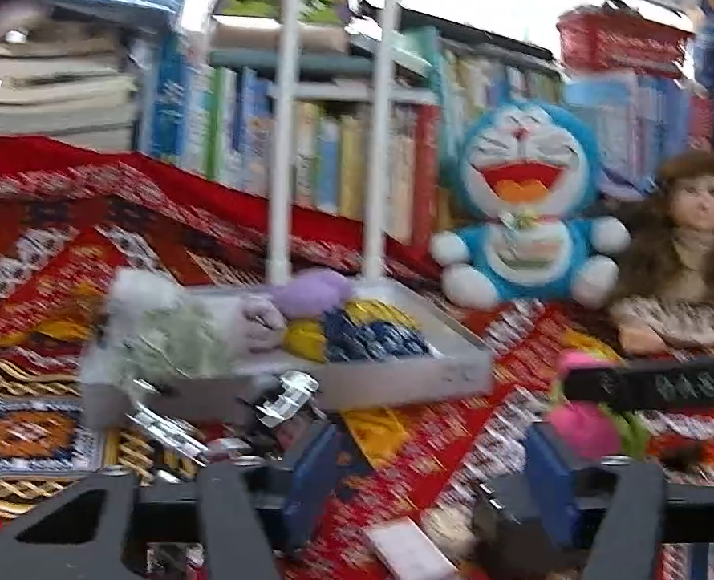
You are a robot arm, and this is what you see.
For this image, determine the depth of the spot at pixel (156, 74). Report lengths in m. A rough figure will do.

0.59

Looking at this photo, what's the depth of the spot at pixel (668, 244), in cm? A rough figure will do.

58

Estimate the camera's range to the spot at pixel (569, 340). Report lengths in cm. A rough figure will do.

57

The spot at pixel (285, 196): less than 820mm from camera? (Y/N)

Y

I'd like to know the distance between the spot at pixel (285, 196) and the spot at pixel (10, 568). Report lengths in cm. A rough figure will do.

61

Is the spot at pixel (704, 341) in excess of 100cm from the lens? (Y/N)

N

